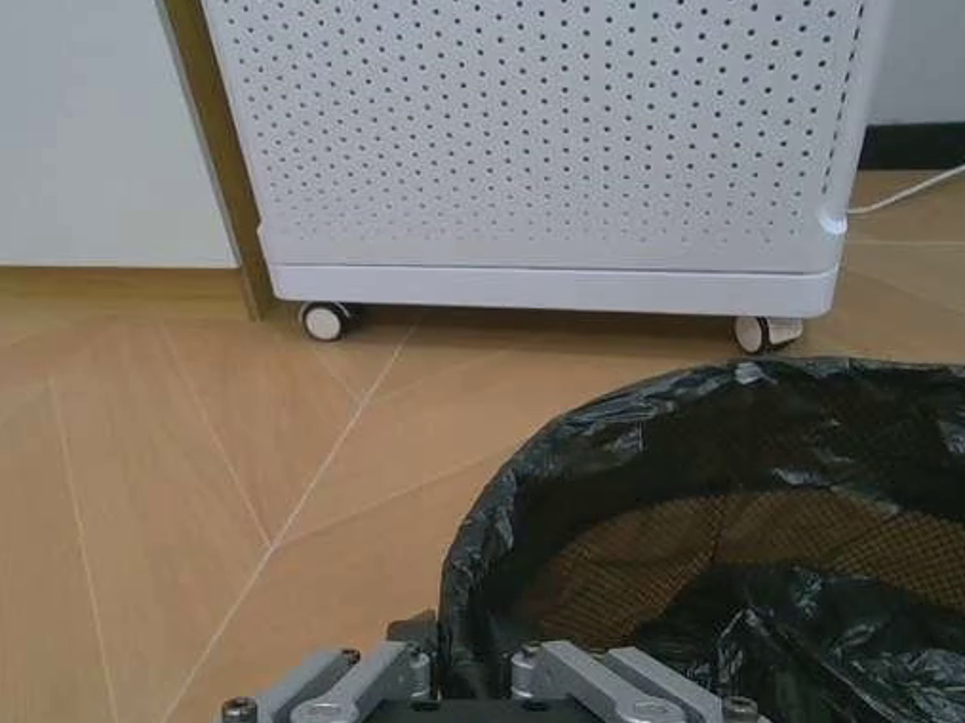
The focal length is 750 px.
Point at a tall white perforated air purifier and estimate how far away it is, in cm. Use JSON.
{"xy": [577, 153], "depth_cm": 63.4}
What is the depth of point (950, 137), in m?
0.979
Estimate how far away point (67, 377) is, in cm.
87.1
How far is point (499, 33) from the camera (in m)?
0.592
